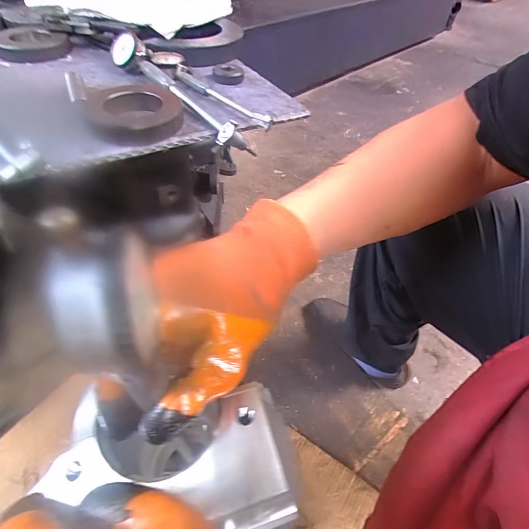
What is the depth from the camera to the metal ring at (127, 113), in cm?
43.7
